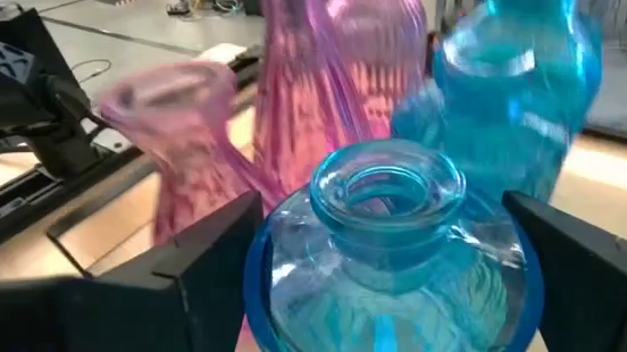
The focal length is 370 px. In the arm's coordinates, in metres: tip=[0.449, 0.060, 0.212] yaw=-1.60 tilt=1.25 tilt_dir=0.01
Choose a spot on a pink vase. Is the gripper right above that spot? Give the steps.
Pink vase: at (293, 103)
Where the gripper would land: below the image
Gap right in the image: about -0.035 m
Gap up in the image: about 0.057 m
Image right, in the arm's axes = (cos(yaw), sin(yaw)) = (cos(-1.60), sin(-1.60)) = (-0.029, -1.000)
Image up, in the arm's axes = (-sin(yaw), cos(yaw)) = (1.000, -0.029)
Move = gap right * image right + gap up * image up = -0.035 * (-0.029, -1.000) + 0.057 * (1.000, -0.029) = (0.058, 0.033) m
New position = tip + move = (0.449, 0.060) + (0.058, 0.033) = (0.507, 0.093) m
Distance to move = sqrt(0.058^2 + 0.033^2) = 0.067 m
Lined up (within 0.02 m)? 0.067 >= 0.02, so no
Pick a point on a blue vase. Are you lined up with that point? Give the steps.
Blue vase: at (394, 267)
Where the gripper would land: below the image
Gap right in the image: about 0.000 m
Gap up in the image: about -0.030 m, ignoring height (the point only appears above the landing spot because of the viewpoint)
Image right, in the arm's axes = (cos(yaw), sin(yaw)) = (cos(-1.60), sin(-1.60)) = (-0.029, -1.000)
Image up, in the arm's axes = (-sin(yaw), cos(yaw)) = (1.000, -0.029)
Move = gap right * image right + gap up * image up = 0.000 * (-0.029, -1.000) + (-0.030) * (1.000, -0.029) = (-0.030, 0.001) m
New position = tip + move = (0.449, 0.060) + (-0.030, 0.001) = (0.419, 0.061) m
Distance to move = sqrt((-0.030)^2 + 0.001^2) = 0.030 m
Lined up (within 0.02 m)? 0.030 >= 0.02, so no
